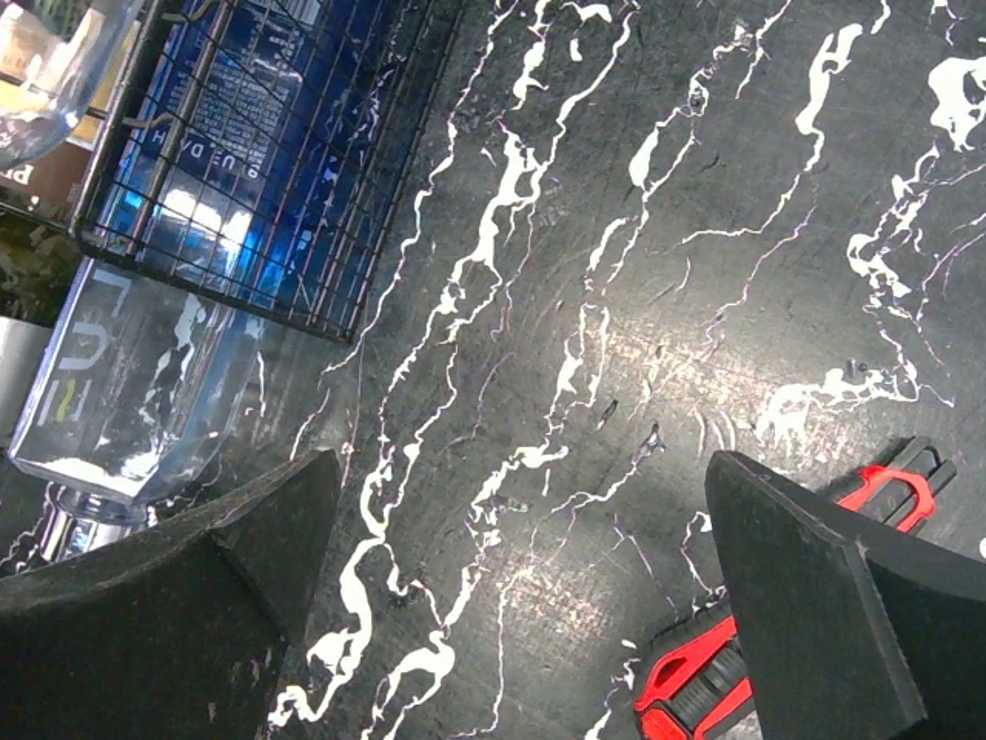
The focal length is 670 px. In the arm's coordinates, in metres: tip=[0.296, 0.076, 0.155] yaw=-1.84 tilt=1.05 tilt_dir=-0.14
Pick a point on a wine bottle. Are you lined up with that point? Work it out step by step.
Wine bottle: pixel (26, 269)
Going straight down, the gripper lands at: (593, 472)
Gap right in the image ≈ -0.239 m
Gap up in the image ≈ 0.090 m
Image right, in the arm's axes = (cos(yaw), sin(yaw)) = (cos(-1.84), sin(-1.84)) = (-0.266, -0.964)
Image up, in the arm's axes = (-sin(yaw), cos(yaw)) = (0.964, -0.266)
Move = gap right * image right + gap up * image up = -0.239 * (-0.266, -0.964) + 0.090 * (0.964, -0.266) = (0.150, 0.206) m
Goal = tip + move = (0.296, 0.076) + (0.150, 0.206) = (0.446, 0.282) m
Length of the move = sqrt(0.150^2 + 0.206^2) = 0.255 m
Lined up (within 0.02 m)? 0.255 >= 0.02, so no
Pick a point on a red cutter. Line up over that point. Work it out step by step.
Red cutter: pixel (694, 700)
Going straight down, the gripper lands at: (593, 472)
Gap right in the image ≈ 0.038 m
Gap up in the image ≈ -0.087 m
Image right, in the arm's axes = (cos(yaw), sin(yaw)) = (cos(-1.84), sin(-1.84)) = (-0.266, -0.964)
Image up, in the arm's axes = (-sin(yaw), cos(yaw)) = (0.964, -0.266)
Move = gap right * image right + gap up * image up = 0.038 * (-0.266, -0.964) + (-0.087) * (0.964, -0.266) = (-0.094, -0.013) m
Goal = tip + move = (0.296, 0.076) + (-0.094, -0.013) = (0.202, 0.063) m
Length of the move = sqrt((-0.094)^2 + (-0.013)^2) = 0.095 m
Lined up before moving (within 0.02 m)? 0.095 >= 0.02, so no
